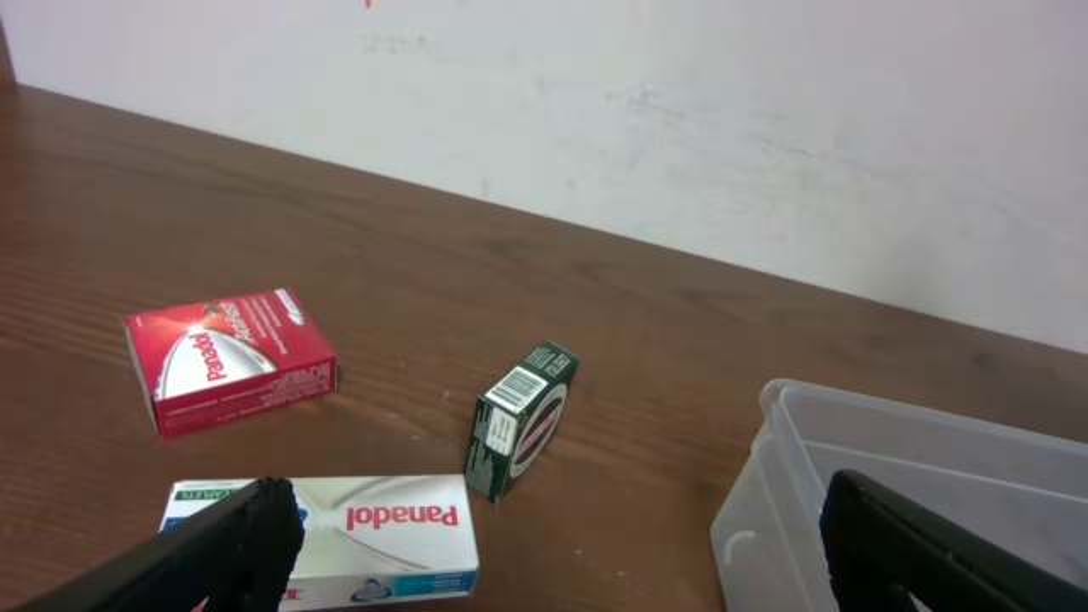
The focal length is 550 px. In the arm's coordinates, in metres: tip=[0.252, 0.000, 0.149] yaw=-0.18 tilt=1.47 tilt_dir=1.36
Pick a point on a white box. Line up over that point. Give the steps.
White box: at (391, 538)
Spot straight below the gripper: below the image
Offset right in the image ~ -0.029 m
Offset up in the image ~ 0.080 m
Image right, in the arm's axes = (cos(yaw), sin(yaw)) = (cos(-0.18), sin(-0.18)) = (0.984, -0.179)
Image up, in the arm's axes = (-sin(yaw), cos(yaw)) = (0.179, 0.984)
Move = offset right * image right + offset up * image up = -0.029 * (0.984, -0.179) + 0.080 * (0.179, 0.984) = (-0.014, 0.084) m
New position = tip + move = (0.252, 0.000) + (-0.014, 0.084) = (0.238, 0.084) m
Distance to move = sqrt((-0.014)**2 + 0.084**2) = 0.085 m
Lined up to begin with (within 0.02 m)? 0.085 >= 0.02, so no
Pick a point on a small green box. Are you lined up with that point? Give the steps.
Small green box: at (519, 408)
Spot straight below the gripper: below the image
Offset right in the image ~ 0.014 m
Offset up in the image ~ 0.132 m
Image right, in the arm's axes = (cos(yaw), sin(yaw)) = (cos(-0.18), sin(-0.18)) = (0.984, -0.179)
Image up, in the arm's axes = (-sin(yaw), cos(yaw)) = (0.179, 0.984)
Move = offset right * image right + offset up * image up = 0.014 * (0.984, -0.179) + 0.132 * (0.179, 0.984) = (0.037, 0.127) m
New position = tip + move = (0.252, 0.000) + (0.037, 0.127) = (0.289, 0.127) m
Distance to move = sqrt(0.037**2 + 0.127**2) = 0.132 m
Lined up (within 0.02 m)? 0.132 >= 0.02, so no
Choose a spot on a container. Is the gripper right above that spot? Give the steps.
Container: at (998, 476)
Spot straight below the gripper: below the image
Offset right in the image ~ 0.265 m
Offset up in the image ~ 0.131 m
Image right, in the arm's axes = (cos(yaw), sin(yaw)) = (cos(-0.18), sin(-0.18)) = (0.984, -0.179)
Image up, in the arm's axes = (-sin(yaw), cos(yaw)) = (0.179, 0.984)
Move = offset right * image right + offset up * image up = 0.265 * (0.984, -0.179) + 0.131 * (0.179, 0.984) = (0.284, 0.081) m
New position = tip + move = (0.252, 0.000) + (0.284, 0.081) = (0.536, 0.081) m
Distance to move = sqrt(0.284**2 + 0.081**2) = 0.295 m
Lined up (within 0.02 m)? 0.295 >= 0.02, so no
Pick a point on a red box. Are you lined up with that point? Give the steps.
Red box: at (232, 356)
Spot straight below the gripper: below the image
Offset right in the image ~ -0.134 m
Offset up in the image ~ 0.168 m
Image right, in the arm's axes = (cos(yaw), sin(yaw)) = (cos(-0.18), sin(-0.18)) = (0.984, -0.179)
Image up, in the arm's axes = (-sin(yaw), cos(yaw)) = (0.179, 0.984)
Move = offset right * image right + offset up * image up = -0.134 * (0.984, -0.179) + 0.168 * (0.179, 0.984) = (-0.102, 0.189) m
New position = tip + move = (0.252, 0.000) + (-0.102, 0.189) = (0.150, 0.189) m
Distance to move = sqrt((-0.102)**2 + 0.189**2) = 0.215 m
Lined up (within 0.02 m)? 0.215 >= 0.02, so no
